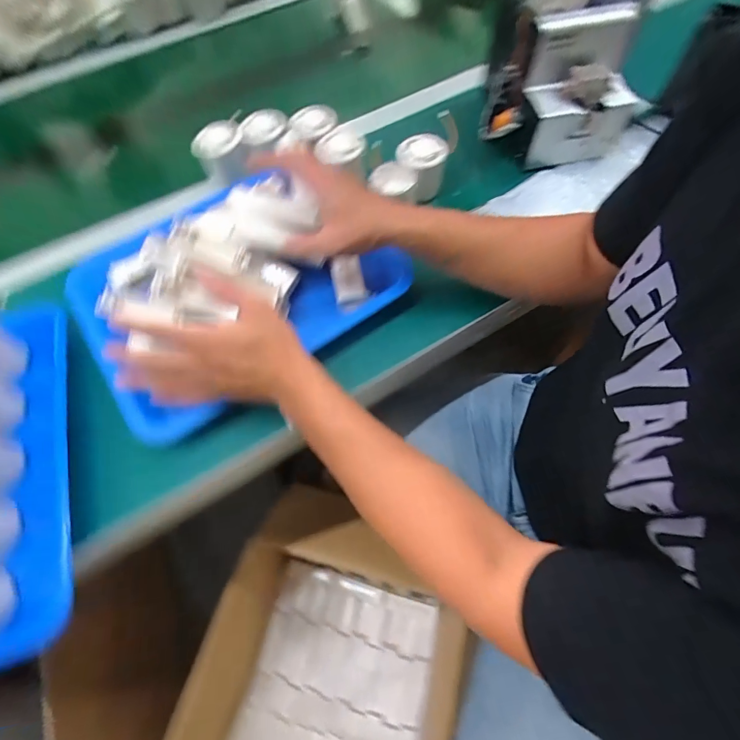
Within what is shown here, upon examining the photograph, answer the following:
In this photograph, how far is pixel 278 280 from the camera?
0.45 meters

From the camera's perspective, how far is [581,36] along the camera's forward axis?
445mm

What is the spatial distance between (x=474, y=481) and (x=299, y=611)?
512mm

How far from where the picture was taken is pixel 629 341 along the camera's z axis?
293mm

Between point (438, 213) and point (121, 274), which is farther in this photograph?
point (121, 274)

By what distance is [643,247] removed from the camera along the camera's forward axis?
278 millimetres

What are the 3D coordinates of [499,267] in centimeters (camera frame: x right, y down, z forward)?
(12.9, -10.3, 40.1)

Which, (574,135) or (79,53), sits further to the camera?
(79,53)

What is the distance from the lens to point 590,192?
51.6 cm

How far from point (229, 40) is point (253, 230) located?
631 mm

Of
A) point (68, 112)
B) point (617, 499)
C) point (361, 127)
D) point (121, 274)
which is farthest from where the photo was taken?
point (68, 112)

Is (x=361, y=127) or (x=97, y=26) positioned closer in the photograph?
(x=361, y=127)

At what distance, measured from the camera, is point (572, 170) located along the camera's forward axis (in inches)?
20.64

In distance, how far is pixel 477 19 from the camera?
0.76 metres

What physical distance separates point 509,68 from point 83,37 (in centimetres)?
73.0

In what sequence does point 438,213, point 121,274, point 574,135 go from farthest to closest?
point 574,135 > point 121,274 > point 438,213

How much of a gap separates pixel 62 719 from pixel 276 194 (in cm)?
79.1

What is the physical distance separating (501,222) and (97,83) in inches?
34.18

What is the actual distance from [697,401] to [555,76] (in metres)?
0.45

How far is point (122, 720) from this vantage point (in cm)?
62.5

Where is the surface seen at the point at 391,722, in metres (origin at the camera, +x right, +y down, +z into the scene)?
(0.039, 0.634, 0.723)

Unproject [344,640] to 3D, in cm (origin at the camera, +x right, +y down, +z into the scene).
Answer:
(-5.0, 52.4, 78.0)

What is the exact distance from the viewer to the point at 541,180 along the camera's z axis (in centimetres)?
52.2
